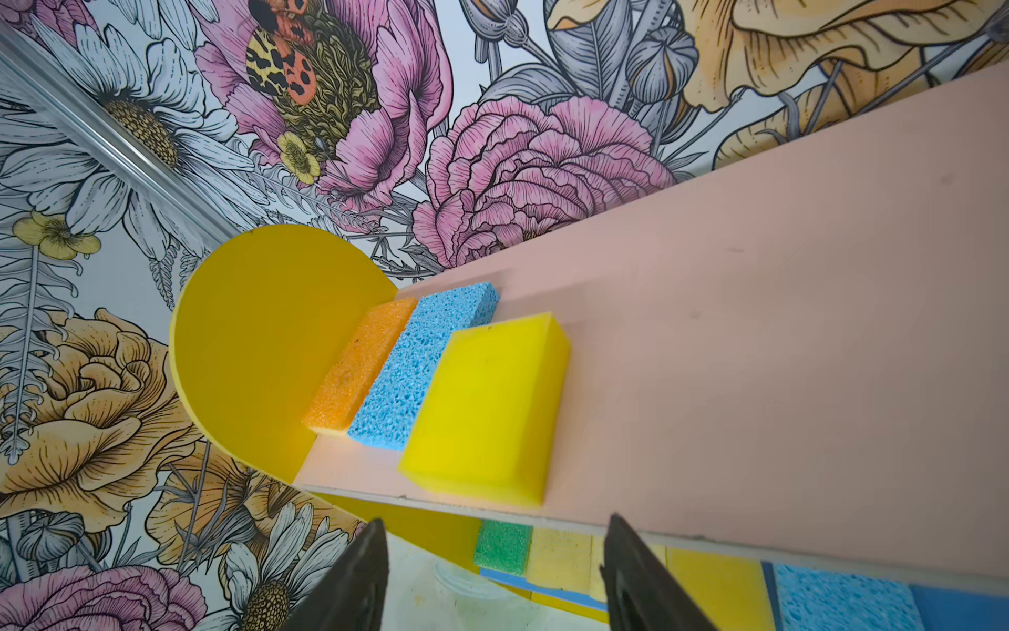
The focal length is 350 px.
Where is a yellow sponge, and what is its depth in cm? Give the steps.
Position in the image: (481, 439)
Edge pixels: (468, 496), (500, 323)
Span in pixels = √((500 − 468)² + (496 − 323)²) = 176 px
Physical span ≈ 8.3 cm
Depth = focal length × physical span ÷ span in pixels = 350 × 8.3 ÷ 176 = 16.5 cm
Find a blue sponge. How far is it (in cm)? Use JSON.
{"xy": [446, 312], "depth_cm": 26.1}
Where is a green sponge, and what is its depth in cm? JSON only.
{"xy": [502, 544], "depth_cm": 40.9}
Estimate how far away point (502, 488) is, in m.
0.14
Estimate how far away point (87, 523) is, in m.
0.45
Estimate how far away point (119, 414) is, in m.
0.49
